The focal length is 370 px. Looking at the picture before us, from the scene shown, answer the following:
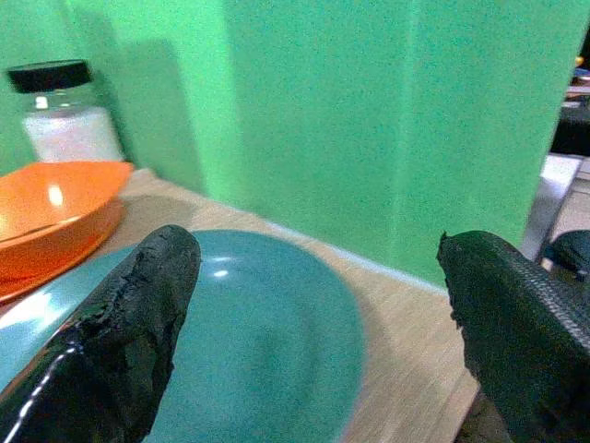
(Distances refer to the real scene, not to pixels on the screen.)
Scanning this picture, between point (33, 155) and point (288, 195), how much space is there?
0.41 metres

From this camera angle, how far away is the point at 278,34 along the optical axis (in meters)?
0.28

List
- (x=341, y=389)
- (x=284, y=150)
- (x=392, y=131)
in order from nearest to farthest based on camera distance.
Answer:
(x=341, y=389) → (x=392, y=131) → (x=284, y=150)

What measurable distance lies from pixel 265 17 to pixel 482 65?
16.2 centimetres

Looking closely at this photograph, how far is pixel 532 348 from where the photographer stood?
0.07m

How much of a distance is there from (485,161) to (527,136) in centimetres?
2.6

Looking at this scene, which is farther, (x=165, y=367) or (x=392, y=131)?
(x=392, y=131)

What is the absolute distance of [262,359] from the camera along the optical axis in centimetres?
21.8

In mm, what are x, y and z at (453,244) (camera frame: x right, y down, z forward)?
(40, 7, 94)

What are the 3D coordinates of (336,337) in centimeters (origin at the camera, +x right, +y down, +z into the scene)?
(2.3, 6.7, 21.1)

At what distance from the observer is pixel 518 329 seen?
2.70 inches

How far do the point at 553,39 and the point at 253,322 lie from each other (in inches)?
8.83

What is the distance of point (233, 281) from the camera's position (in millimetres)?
280

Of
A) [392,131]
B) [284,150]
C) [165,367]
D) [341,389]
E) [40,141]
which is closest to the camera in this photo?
[165,367]

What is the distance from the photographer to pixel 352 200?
30.2 cm

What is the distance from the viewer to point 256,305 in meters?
0.26

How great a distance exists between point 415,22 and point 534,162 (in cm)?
10.3

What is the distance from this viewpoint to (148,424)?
0.231 feet

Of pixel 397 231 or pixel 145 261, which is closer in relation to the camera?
pixel 145 261

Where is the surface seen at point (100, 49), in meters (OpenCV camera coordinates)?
(-0.247, -0.213, 0.473)

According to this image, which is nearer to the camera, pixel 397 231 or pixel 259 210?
pixel 397 231

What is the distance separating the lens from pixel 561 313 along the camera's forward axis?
0.204 ft

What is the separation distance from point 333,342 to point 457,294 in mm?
130
